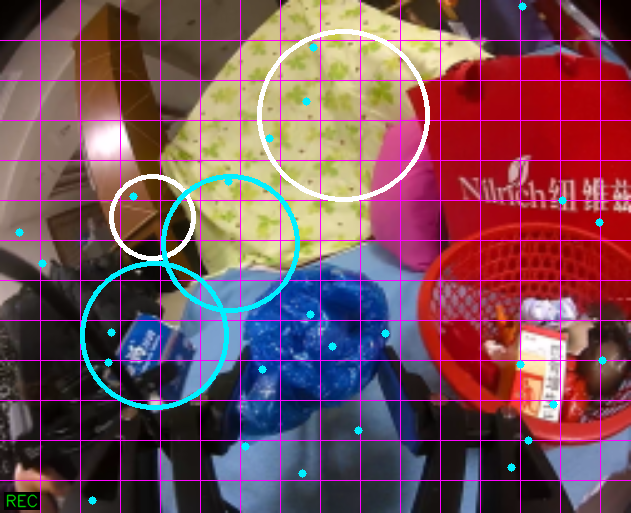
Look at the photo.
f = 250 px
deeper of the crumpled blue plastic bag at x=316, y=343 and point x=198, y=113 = point x=198, y=113
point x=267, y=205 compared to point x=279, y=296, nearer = point x=279, y=296
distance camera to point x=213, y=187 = 1.070 m
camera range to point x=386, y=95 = 0.616 m
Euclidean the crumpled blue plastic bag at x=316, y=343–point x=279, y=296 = 0.025 m
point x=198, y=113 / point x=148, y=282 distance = 0.864 m
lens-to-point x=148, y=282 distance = 0.958 m
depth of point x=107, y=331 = 0.537 m
